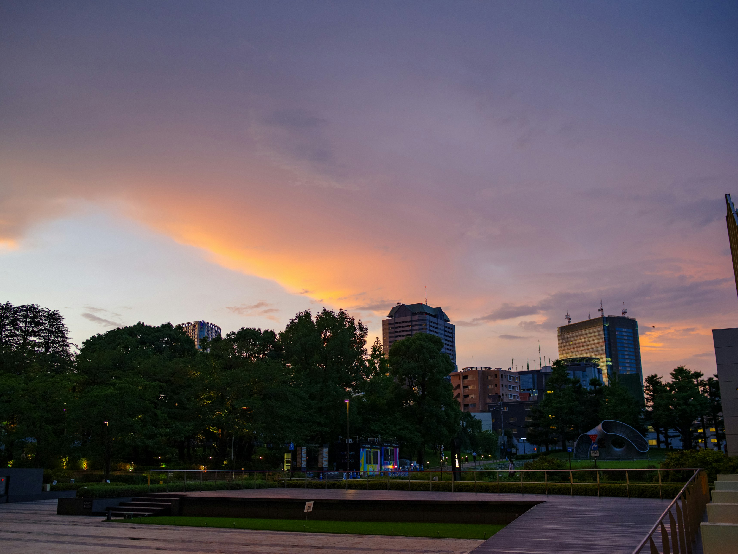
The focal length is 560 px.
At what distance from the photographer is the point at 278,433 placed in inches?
1838

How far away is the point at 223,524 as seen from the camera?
61.6 ft

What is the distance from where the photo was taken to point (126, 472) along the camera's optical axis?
135 feet

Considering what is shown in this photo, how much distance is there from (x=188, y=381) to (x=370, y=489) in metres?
29.7

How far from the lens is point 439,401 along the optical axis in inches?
2512

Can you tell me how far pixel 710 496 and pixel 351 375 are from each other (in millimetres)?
47401

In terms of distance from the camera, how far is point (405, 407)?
65089mm

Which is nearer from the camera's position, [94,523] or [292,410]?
[94,523]

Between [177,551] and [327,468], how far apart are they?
32690 mm

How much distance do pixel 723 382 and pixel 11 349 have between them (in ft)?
235

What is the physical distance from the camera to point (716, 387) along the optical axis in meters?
70.5

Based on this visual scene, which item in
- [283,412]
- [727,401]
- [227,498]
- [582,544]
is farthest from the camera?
[283,412]

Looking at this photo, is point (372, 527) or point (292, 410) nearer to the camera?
point (372, 527)

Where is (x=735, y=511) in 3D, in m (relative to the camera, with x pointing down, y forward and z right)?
(3.27, 8.02, 5.09)

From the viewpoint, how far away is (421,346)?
6459 cm

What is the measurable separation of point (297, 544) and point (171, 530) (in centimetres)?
529

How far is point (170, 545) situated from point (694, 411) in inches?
2950

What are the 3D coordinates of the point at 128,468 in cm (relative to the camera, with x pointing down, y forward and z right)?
(1550, 4502, -1943)

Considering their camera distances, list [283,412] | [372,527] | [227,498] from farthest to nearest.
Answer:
[283,412] → [227,498] → [372,527]

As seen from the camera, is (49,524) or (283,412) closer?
(49,524)

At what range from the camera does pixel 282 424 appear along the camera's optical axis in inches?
1857

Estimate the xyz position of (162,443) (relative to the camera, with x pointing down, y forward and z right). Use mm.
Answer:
(12847, 42888, -15854)

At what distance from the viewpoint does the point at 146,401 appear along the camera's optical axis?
142 feet
